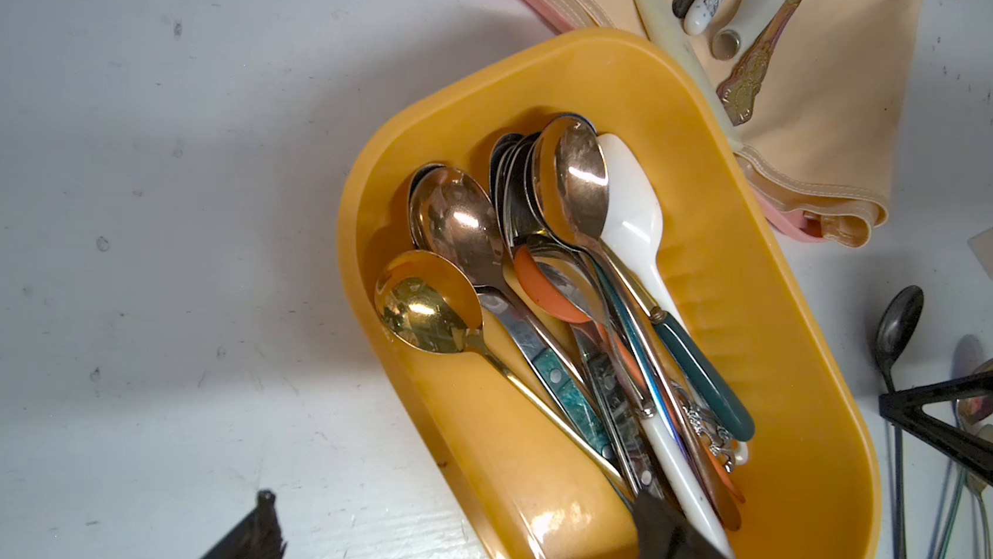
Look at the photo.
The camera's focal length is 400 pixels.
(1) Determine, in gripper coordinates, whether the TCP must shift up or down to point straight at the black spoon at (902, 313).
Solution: down
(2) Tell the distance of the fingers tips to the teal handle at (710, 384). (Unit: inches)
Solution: 6.7 in
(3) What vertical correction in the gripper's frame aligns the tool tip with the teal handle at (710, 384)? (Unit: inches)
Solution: 1.7 in down
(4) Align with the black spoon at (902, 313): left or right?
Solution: right
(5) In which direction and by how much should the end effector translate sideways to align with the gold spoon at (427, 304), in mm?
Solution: 12 mm to the left
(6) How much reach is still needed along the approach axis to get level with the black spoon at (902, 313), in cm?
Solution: 17.9 cm
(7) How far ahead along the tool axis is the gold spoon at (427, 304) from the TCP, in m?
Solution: 0.079 m
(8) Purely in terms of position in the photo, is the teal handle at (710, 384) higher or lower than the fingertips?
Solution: higher
